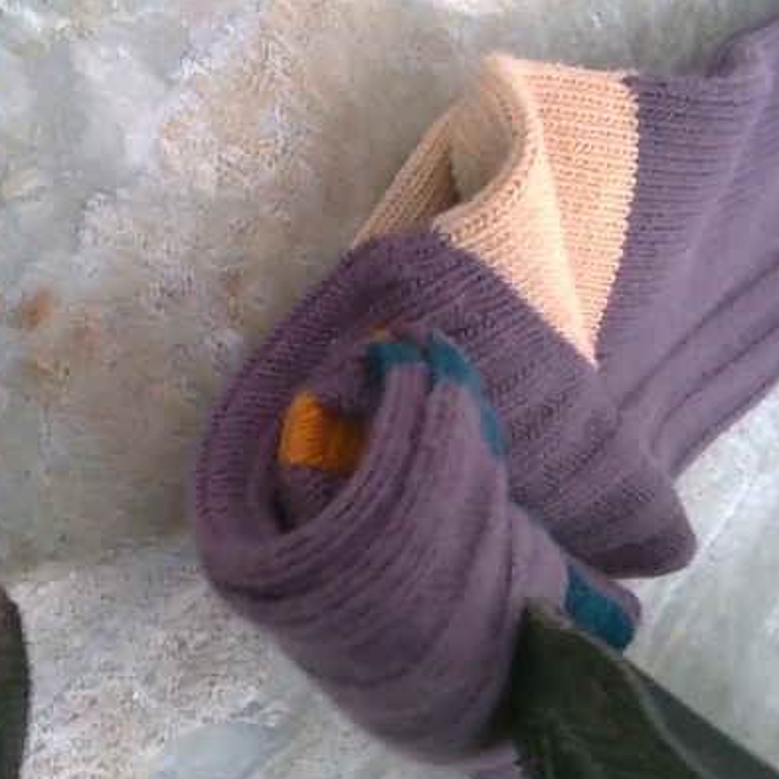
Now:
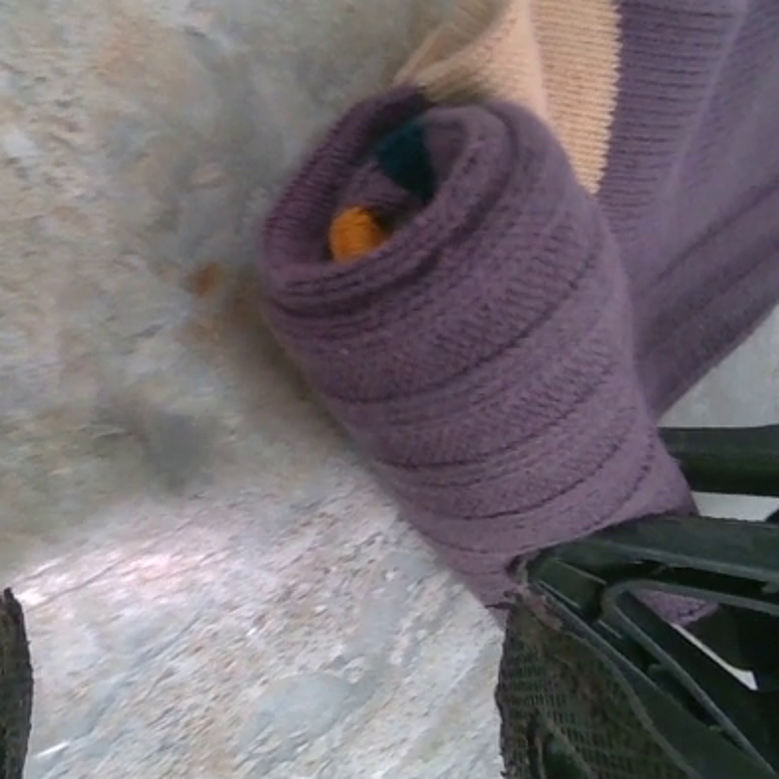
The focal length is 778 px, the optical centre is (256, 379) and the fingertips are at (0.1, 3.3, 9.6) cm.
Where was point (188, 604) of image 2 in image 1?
[56, 672]
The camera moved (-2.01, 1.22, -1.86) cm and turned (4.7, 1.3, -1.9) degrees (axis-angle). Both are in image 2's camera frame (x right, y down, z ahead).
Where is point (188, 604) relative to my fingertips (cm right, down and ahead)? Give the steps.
In image 1: (56, 672)
Lens distortion: small
Without the rotation = (56, 672) rotated by (-4.7, -1.3, 1.9) degrees = (19, 742)
Shift in x = 19 - 188 = -169 px
Pixels from centre = 19 - 256 = -237 px
Depth = (focal length * move right - pixels from centre * move ahead) / shift = (778 * (-2.01) - (-237) * (-1.86)) / (-169) = (-1563.78 - 440.82) / (-169) = -2004.6 / (-169) = 11.9 cm
Right of the camera = (x - centre x) * depth / focal length = (188 - 256) * 11.9 / 778 = -1.0 cm
Down from the camera = (y - centre y) * depth / focal length = (604 - 379) * 11.9 / 778 = 3.4 cm
From the fingertips = (right, down, depth) - fingertips = (-1.0, 3.4, 11.9) - (0.1, 3.3, 9.6) = (-1.1, 0.1, 2.3) cm
If I closed now, would that point be between the fingertips? no
